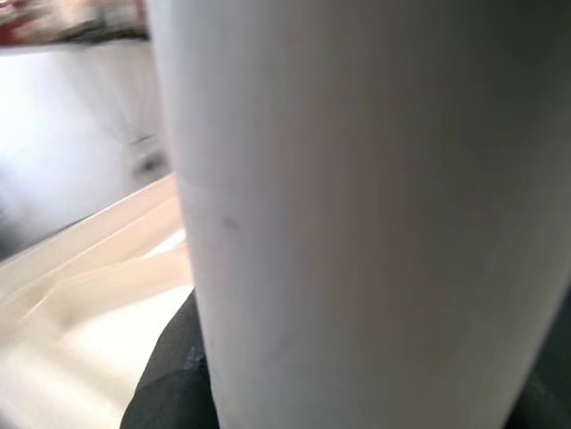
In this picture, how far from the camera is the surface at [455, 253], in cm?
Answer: 5.2 centimeters
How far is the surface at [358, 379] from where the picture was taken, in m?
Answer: 0.061 meters
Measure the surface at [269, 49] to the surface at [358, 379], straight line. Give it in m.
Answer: 0.053 meters
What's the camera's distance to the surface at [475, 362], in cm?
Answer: 6.2 centimeters
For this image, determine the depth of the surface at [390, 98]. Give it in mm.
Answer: 44 millimeters
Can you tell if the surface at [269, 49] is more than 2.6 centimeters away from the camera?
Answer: yes
